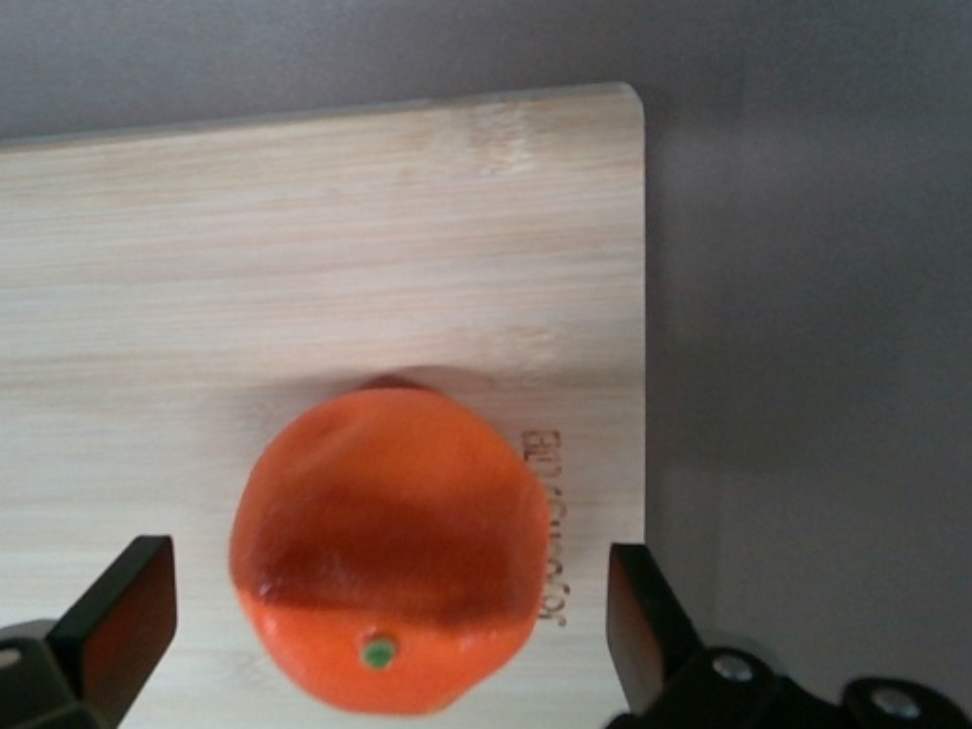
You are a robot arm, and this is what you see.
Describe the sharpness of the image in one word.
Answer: Soft
Exceeds 5 cm in width: the orange seen at x=388, y=570? Return a boolean.
Answer: true
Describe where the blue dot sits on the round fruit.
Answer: The dot on the fruit is green, not blue, and it sits near the bottom of the fruit in the view.
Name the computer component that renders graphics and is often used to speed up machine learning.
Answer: the GPU
How far off is the orange seen at x=388, y=570 from whoever took this picture? A rough figure will do.
Answer: I'd estimate 15 cm.
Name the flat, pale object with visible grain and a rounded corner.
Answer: a wooden board
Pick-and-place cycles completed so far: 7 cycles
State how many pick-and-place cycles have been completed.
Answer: 7 cycles
